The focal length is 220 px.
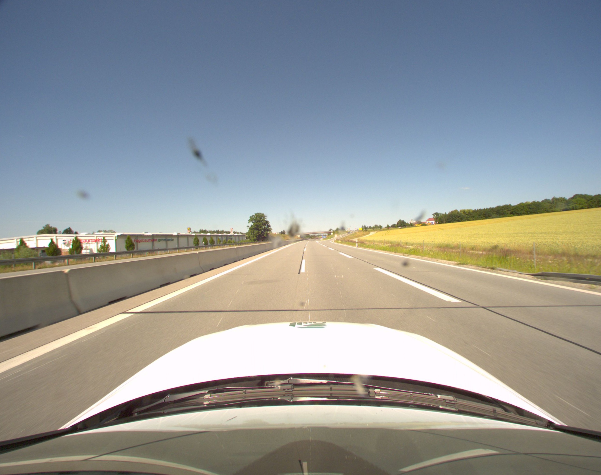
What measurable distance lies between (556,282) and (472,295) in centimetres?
386

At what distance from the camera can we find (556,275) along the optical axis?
758 cm

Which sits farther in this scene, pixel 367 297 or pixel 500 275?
pixel 500 275

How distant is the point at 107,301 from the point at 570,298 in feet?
37.0

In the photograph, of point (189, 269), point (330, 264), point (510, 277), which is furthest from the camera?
point (330, 264)

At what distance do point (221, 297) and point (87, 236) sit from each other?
95.4m

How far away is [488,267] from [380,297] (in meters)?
7.82

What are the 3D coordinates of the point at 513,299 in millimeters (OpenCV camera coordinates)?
(4876, 1469, 5263)

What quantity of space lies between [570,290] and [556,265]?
5.63 m

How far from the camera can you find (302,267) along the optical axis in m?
11.6

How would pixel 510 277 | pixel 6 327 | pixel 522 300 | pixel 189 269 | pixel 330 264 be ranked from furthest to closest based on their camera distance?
pixel 330 264 > pixel 189 269 > pixel 510 277 > pixel 522 300 > pixel 6 327

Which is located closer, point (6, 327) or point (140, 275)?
point (6, 327)

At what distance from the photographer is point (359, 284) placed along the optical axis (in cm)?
731

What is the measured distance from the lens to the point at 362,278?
8.26 meters

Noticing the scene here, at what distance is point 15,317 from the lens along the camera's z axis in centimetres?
399

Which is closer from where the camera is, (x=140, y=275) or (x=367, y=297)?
(x=367, y=297)

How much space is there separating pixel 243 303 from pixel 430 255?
17519 mm

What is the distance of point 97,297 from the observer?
18.1ft

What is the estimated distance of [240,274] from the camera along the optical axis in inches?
384

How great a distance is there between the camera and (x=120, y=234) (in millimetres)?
76203

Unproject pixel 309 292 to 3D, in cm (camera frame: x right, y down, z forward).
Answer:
(15, 155, 627)

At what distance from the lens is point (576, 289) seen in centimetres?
613

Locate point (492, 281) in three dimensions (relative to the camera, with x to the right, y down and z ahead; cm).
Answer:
(620, 147, 744)
